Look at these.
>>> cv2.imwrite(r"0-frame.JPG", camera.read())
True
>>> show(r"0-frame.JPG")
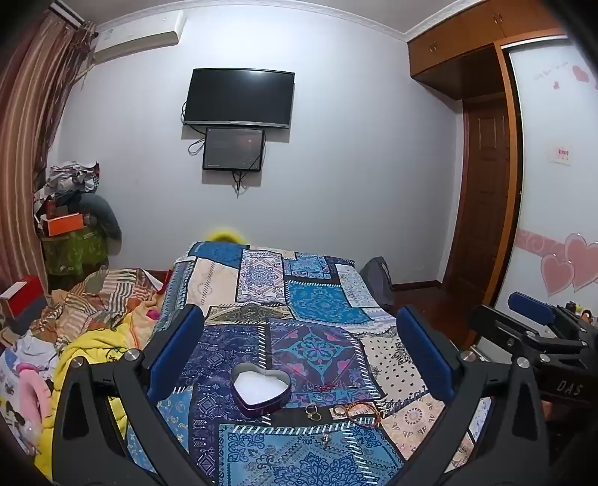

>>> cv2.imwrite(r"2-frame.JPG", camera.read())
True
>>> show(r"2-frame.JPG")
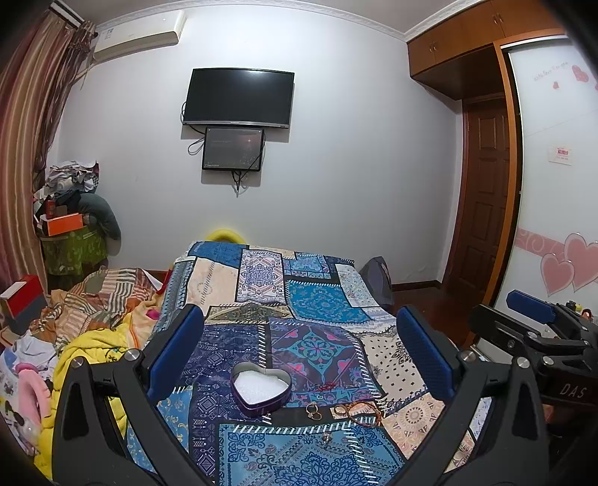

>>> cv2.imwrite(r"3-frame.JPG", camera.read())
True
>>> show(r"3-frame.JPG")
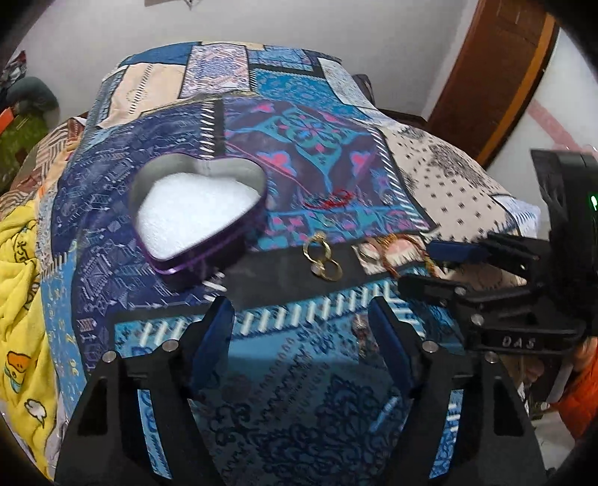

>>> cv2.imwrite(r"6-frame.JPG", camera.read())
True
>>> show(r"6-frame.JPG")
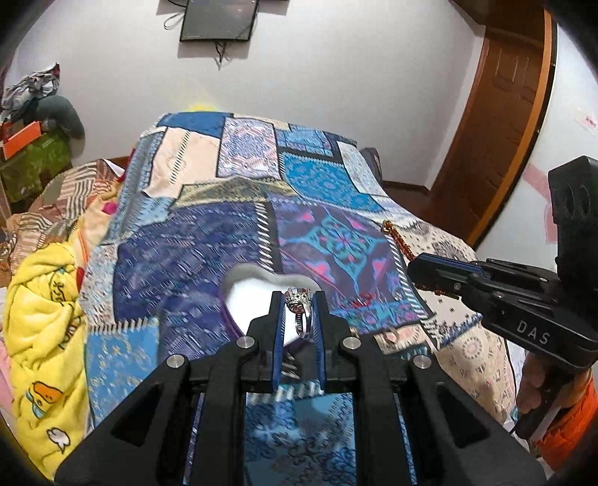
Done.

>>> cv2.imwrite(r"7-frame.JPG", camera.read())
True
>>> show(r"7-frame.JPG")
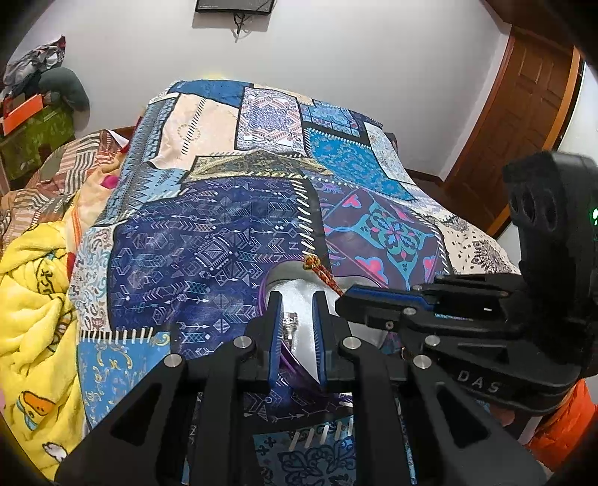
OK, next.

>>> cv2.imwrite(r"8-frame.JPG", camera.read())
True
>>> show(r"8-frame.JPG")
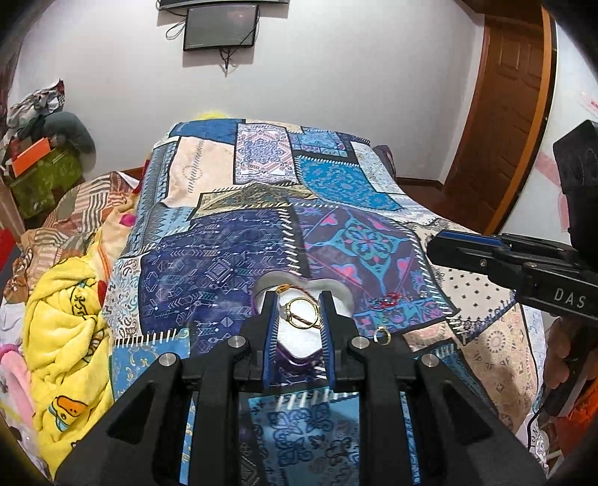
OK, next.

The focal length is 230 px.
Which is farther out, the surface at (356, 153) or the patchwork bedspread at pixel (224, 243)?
surface at (356, 153)
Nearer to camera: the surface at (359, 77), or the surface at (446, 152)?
surface at (359, 77)
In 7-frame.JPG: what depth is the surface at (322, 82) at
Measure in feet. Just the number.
3.8
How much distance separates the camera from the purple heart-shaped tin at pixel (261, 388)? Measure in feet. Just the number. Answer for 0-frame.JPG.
1.0
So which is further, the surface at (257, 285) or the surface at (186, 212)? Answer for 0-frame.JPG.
surface at (186, 212)
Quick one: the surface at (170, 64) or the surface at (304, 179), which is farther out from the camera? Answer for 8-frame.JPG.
surface at (170, 64)
